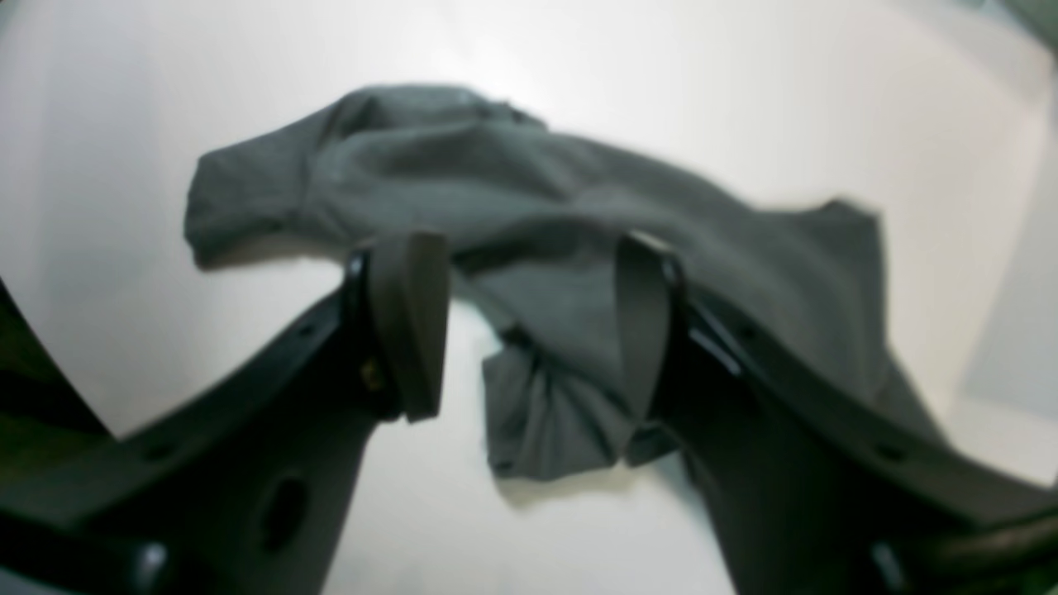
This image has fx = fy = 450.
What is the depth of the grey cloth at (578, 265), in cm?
30.5
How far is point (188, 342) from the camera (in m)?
0.304
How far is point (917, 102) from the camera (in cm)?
35.4
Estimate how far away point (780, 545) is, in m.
0.065
